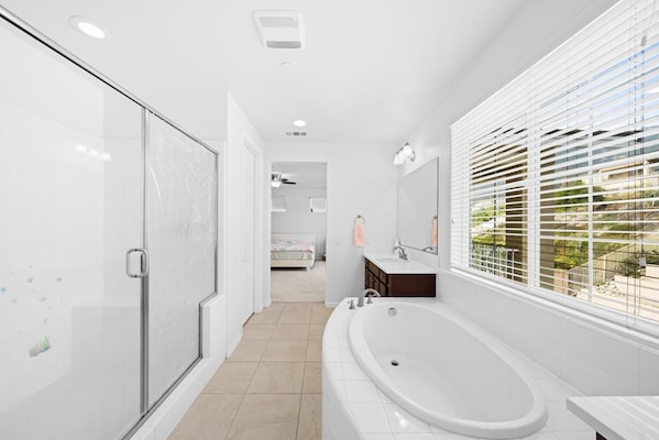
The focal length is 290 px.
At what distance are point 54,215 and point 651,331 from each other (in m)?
2.64

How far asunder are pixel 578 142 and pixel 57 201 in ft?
8.67

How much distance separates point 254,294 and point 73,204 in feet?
7.84

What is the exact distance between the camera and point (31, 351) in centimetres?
143

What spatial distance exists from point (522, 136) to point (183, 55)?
7.31 feet

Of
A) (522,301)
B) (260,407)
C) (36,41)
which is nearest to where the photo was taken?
(36,41)

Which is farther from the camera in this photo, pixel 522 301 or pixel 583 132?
pixel 522 301

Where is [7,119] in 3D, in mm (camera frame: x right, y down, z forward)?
(-1566, -487, 1358)

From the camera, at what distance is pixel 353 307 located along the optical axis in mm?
2262

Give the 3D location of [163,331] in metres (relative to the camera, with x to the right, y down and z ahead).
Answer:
(-1.04, 0.70, 1.75)

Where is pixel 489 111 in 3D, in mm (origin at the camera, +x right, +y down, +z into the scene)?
(1057, -716, 1939)

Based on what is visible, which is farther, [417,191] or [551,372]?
[417,191]

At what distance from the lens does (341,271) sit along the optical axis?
4.11 m

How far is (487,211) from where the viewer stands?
1974 millimetres

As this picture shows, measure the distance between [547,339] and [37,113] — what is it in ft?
9.84

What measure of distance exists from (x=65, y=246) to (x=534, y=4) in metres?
2.78

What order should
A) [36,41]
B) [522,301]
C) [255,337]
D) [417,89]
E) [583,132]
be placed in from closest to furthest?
[36,41]
[583,132]
[522,301]
[417,89]
[255,337]

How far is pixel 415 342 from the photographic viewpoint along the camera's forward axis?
7.25 feet

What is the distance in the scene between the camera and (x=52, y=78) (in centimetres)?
195

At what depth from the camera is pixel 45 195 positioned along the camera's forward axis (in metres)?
1.50

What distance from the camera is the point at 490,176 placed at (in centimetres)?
192

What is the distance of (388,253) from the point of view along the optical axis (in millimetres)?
4097

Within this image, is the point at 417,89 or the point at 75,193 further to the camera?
the point at 417,89
